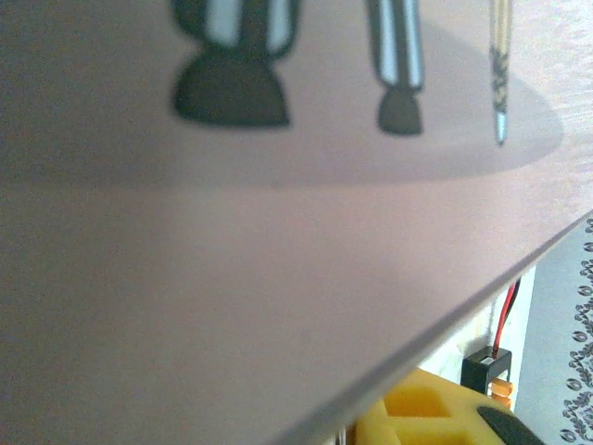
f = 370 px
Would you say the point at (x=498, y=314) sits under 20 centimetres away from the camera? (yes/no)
No.
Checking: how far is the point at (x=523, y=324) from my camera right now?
Around 42.0 centimetres.
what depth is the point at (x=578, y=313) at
Around 46.5 centimetres.
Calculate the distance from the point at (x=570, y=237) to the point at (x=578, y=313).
Around 10.3 centimetres.
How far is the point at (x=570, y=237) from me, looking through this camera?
Around 49.8 centimetres.
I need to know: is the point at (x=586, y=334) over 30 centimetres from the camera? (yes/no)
Yes.
